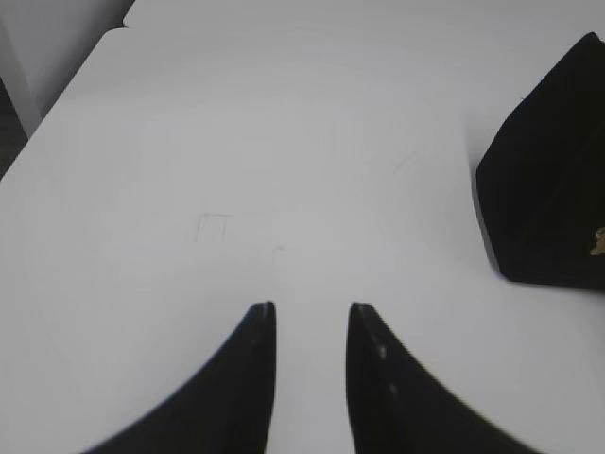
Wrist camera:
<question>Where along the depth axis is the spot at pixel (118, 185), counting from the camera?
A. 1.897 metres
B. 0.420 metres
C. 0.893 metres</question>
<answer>B. 0.420 metres</answer>
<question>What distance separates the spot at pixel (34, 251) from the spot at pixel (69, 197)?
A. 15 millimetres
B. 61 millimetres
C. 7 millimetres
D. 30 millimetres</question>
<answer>B. 61 millimetres</answer>
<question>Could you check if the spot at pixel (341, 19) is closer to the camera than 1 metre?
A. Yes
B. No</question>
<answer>A. Yes</answer>
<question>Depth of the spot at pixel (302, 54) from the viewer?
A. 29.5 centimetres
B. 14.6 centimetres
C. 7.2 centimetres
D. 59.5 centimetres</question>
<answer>D. 59.5 centimetres</answer>
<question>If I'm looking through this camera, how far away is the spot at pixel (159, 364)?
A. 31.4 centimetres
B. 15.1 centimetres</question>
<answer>A. 31.4 centimetres</answer>
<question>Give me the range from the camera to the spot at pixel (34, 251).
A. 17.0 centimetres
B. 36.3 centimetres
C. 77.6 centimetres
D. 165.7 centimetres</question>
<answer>B. 36.3 centimetres</answer>
